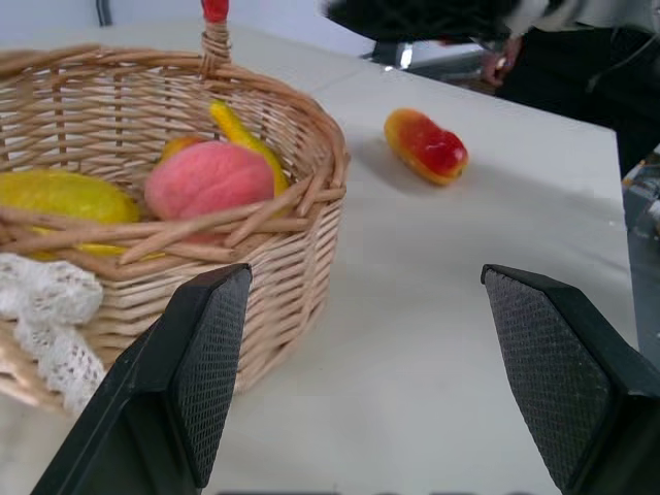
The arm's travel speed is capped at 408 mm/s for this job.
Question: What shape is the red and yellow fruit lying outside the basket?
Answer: A rounded, elongated oval.

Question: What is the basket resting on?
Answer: A white tabletop.

Question: the red-yellow mango at (425, 144) vs the spot at (123, 278), which is further away
Answer: the red-yellow mango at (425, 144)

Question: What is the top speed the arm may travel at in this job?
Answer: 408 mm/s.

Question: Quick one: depth of the spot at (39, 458)?
Answer: 16.0 cm

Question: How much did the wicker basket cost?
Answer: Can't tell from the photo.

Question: Which is the more distant of the spot at (316, 243) and the spot at (413, 157)?
Answer: the spot at (413, 157)

